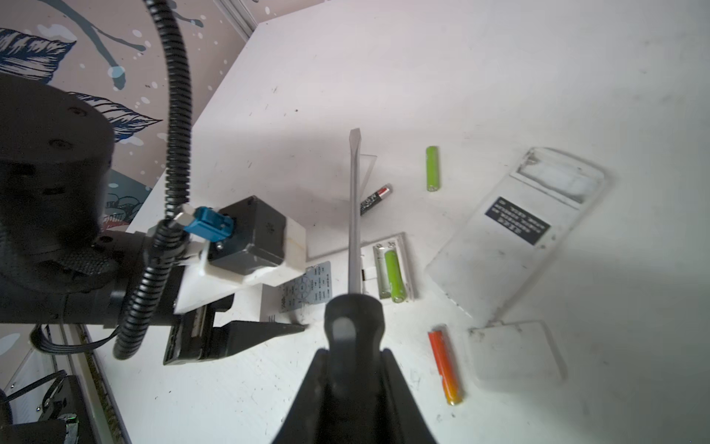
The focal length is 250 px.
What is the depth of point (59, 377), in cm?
37.3
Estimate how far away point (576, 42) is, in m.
0.227
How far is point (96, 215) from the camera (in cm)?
13.6
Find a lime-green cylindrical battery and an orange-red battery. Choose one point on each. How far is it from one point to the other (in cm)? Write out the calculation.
Lime-green cylindrical battery: at (432, 151), depth ≈ 24.1 cm
Orange-red battery: at (452, 392), depth ≈ 16.2 cm
Gap across the image ≈ 16.6 cm
Depth gap = 24.1 − 16.2 = 7.9 cm
Straight-line distance = √(gap across the image² + depth gap²) = √(16.6² + 7.9²) = 18.4 cm
